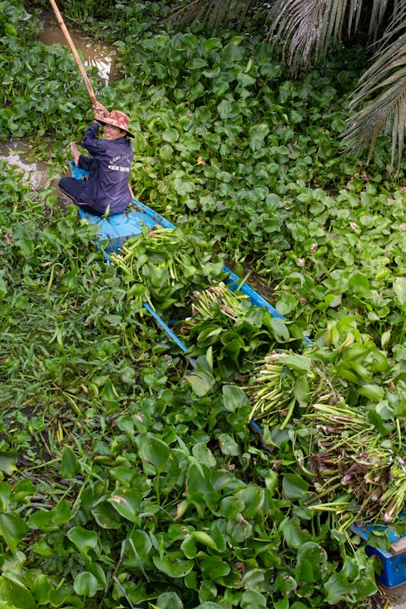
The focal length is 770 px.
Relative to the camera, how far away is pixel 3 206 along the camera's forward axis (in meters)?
3.96

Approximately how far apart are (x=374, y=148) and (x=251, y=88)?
1014 millimetres

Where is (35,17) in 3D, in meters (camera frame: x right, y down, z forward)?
(-1.31, -2.24, 5.81)

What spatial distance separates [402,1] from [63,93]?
2.21m

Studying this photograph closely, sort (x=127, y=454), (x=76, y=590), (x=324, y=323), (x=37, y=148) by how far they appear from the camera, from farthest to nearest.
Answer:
(x=37, y=148) > (x=324, y=323) > (x=127, y=454) > (x=76, y=590)

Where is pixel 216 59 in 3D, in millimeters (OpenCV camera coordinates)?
(91, -1674, 5145)

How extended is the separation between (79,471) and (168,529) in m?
0.47

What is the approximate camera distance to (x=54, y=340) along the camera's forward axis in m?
3.40

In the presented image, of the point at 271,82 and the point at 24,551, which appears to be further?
the point at 271,82

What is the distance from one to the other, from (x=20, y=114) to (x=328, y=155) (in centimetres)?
190

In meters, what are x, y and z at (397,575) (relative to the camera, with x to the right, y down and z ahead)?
(0.68, 0.94, 2.79)

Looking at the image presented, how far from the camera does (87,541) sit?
2.50 meters

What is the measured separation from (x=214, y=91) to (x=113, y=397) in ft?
8.21

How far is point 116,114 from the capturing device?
3.79m

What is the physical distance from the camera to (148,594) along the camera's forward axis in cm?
251

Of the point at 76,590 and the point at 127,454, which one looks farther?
the point at 127,454

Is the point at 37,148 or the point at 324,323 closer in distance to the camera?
the point at 324,323

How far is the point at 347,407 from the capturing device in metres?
2.97

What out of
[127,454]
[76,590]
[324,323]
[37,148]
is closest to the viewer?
[76,590]

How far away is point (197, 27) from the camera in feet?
18.2

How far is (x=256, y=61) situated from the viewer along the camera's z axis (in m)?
5.20

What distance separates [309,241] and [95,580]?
2.16 m

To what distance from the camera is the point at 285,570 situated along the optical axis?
2.66 m
